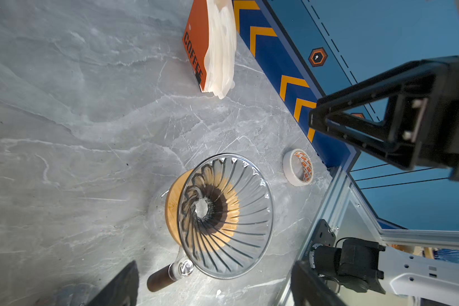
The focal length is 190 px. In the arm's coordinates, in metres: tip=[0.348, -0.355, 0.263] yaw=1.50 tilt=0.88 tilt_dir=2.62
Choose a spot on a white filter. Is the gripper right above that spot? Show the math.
White filter: at (218, 58)
Going straight down, the gripper lands at: (142, 242)
Error right in the image ≈ 0.095 m
Error up in the image ≈ 0.313 m
Image right, in the arm's axes = (cos(yaw), sin(yaw)) = (cos(1.50), sin(1.50)) = (0.071, 0.997)
Image up, in the arm's axes = (-sin(yaw), cos(yaw)) = (-0.997, 0.071)
Move = error right × image right + error up × image up = 0.095 × (0.071, 0.997) + 0.313 × (-0.997, 0.071) = (-0.305, 0.117) m
Goal = tip + move = (0.348, -0.355) + (-0.305, 0.117) = (0.043, -0.238) m
Length of the move = √((-0.305)² + 0.117²) = 0.327 m
Lined up (within 0.02 m)? 0.327 ≥ 0.02, so no
